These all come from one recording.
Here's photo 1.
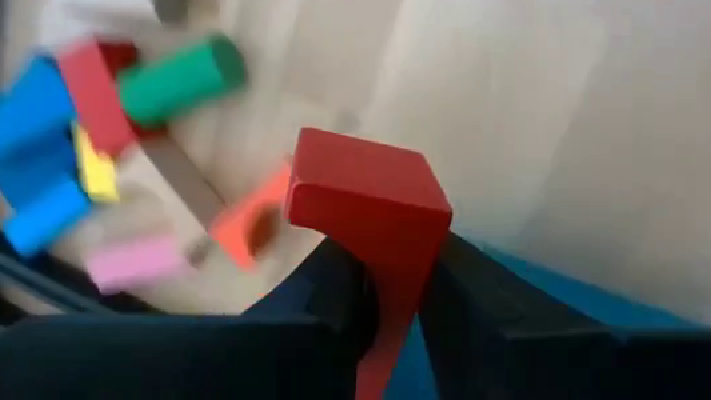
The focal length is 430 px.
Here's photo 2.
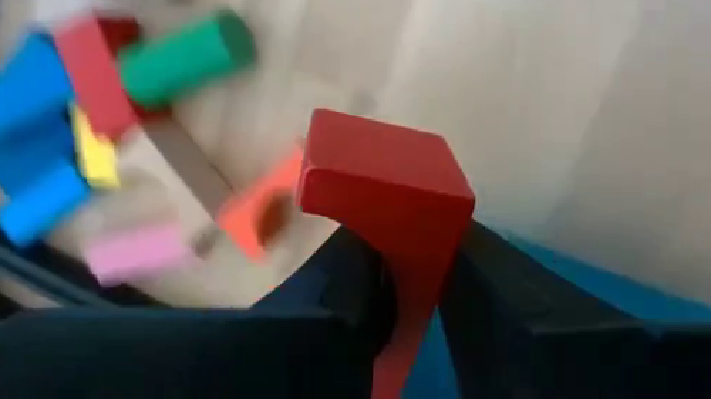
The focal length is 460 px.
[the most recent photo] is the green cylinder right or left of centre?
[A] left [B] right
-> [A] left
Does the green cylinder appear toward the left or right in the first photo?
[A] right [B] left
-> [B] left
